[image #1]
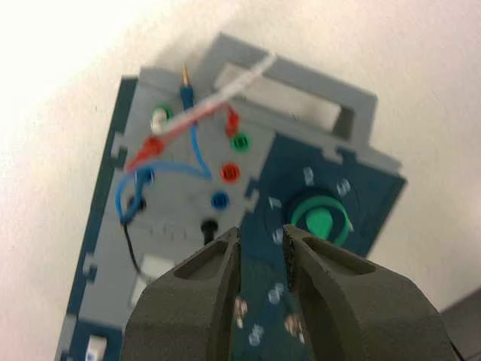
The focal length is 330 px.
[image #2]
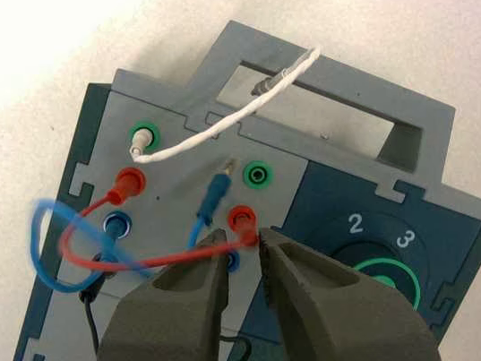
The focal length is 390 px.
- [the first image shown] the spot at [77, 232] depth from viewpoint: 34 cm
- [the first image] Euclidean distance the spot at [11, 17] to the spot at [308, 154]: 27 cm
